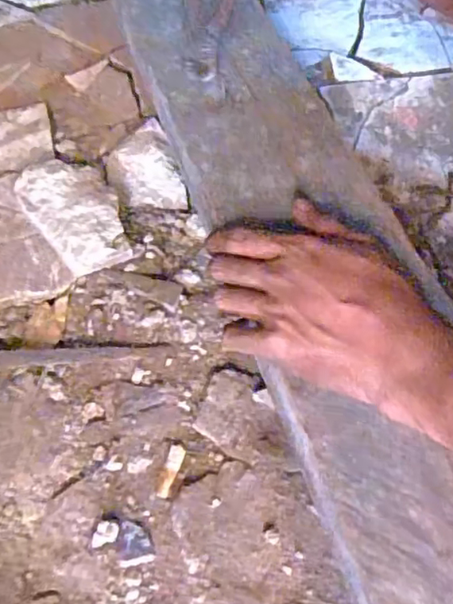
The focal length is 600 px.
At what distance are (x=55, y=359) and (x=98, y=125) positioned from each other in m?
0.230

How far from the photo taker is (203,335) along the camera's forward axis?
0.449 m

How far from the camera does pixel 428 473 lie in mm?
319

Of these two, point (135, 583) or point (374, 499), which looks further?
point (135, 583)

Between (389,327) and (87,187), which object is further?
(87,187)

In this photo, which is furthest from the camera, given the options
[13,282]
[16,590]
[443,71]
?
[443,71]

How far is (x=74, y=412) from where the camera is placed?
0.430 meters

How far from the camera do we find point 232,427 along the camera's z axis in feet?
1.375

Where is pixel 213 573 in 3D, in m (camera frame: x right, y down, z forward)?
(-0.006, 0.153, 0.378)

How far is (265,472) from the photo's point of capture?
1.330ft

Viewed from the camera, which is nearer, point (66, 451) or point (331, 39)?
point (66, 451)

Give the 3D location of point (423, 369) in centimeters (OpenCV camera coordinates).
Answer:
(9.7, 3.2, 29.5)

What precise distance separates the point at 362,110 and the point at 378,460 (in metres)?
0.357

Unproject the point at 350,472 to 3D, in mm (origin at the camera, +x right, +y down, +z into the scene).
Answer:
(66, 86, 325)

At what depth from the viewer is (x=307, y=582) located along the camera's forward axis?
382 millimetres

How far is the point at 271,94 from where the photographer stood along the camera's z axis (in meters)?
0.456

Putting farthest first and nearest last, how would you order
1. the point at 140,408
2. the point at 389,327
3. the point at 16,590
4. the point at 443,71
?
the point at 443,71 → the point at 140,408 → the point at 16,590 → the point at 389,327

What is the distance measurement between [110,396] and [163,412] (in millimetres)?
39

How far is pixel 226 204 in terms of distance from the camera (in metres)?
0.401

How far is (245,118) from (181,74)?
0.230ft

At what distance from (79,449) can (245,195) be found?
7.78 inches

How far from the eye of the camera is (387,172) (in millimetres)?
512

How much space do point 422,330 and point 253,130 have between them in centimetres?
20.9
